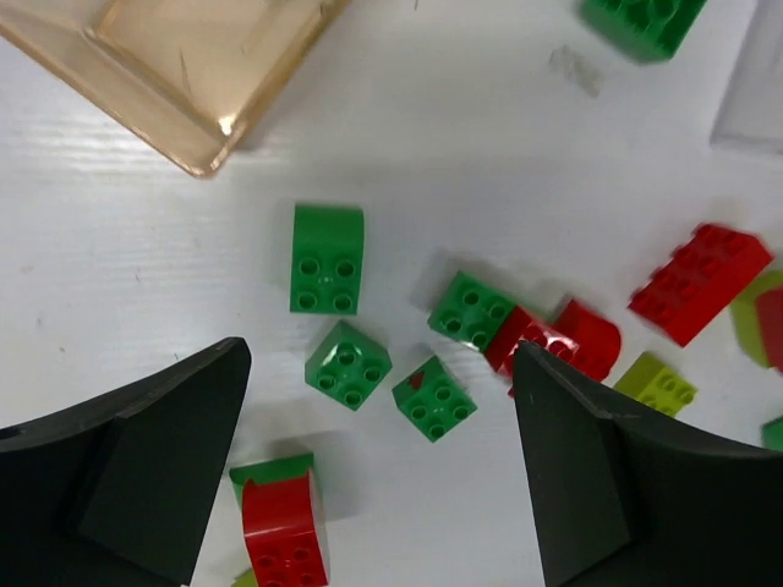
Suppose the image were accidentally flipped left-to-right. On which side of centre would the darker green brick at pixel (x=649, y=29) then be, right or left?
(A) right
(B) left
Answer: (B) left
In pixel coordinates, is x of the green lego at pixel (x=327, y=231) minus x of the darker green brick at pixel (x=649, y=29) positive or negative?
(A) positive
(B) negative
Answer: (B) negative
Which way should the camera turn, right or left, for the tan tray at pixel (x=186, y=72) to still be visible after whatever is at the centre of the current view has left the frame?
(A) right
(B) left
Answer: (B) left
